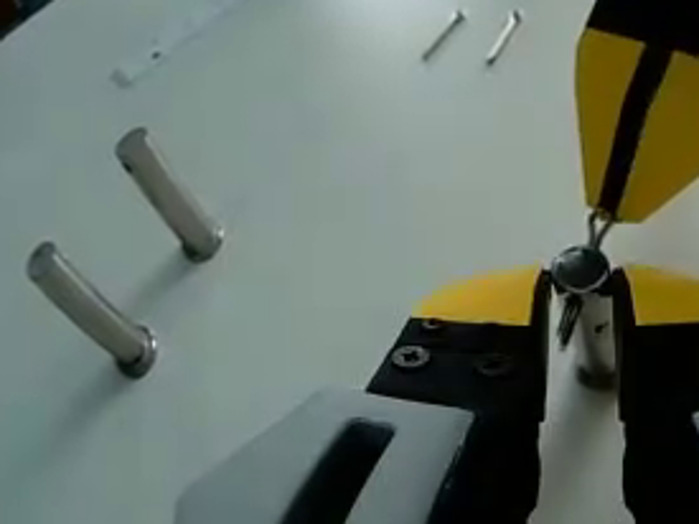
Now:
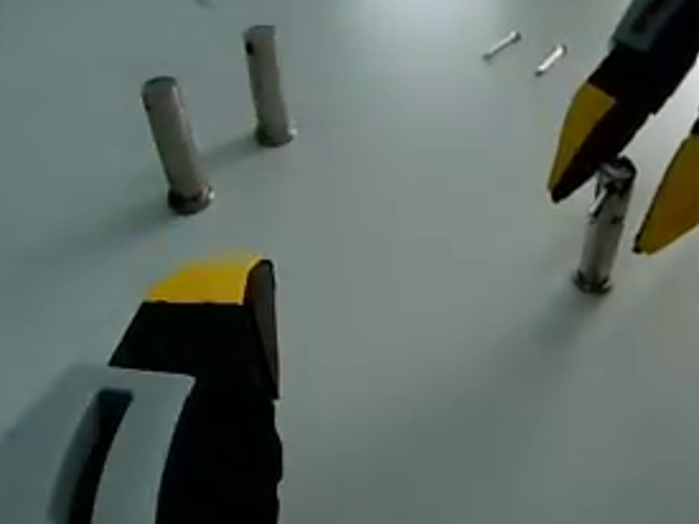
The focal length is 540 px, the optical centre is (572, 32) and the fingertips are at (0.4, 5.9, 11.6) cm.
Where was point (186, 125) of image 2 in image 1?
[88, 288]
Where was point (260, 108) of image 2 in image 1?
[171, 224]
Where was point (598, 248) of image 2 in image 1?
[592, 346]
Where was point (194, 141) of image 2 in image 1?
[107, 298]
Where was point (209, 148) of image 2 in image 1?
[139, 286]
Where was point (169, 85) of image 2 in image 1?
[50, 254]
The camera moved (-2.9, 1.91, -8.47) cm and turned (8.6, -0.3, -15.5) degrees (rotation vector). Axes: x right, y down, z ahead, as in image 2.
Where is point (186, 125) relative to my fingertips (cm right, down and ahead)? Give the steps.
In image 1: (88, 288)
Lens distortion: too large to triangulate
Estimated depth ≈ 19.7 cm
Right of the camera ≈ -17.6 cm
Down from the camera ≈ 4.3 cm
From the fingertips = (right, down, depth) - fingertips = (-17.6, 4.3, 19.7) - (0.4, 5.9, 11.6) = (-18.0, -1.6, 8.1) cm
Would closing now pinch that exact spot? no
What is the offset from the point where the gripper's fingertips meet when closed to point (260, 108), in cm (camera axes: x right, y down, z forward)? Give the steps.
In image 1: (171, 224)
Lens distortion: too large to triangulate
Estimated depth ≈ 25.3 cm
Right of the camera ≈ -16.8 cm
Down from the camera ≈ 4.1 cm
From the fingertips = (right, down, depth) - fingertips = (-16.8, 4.1, 25.3) - (0.4, 5.9, 11.6) = (-17.2, -1.8, 13.7) cm
Would closing now pinch that exact spot? no
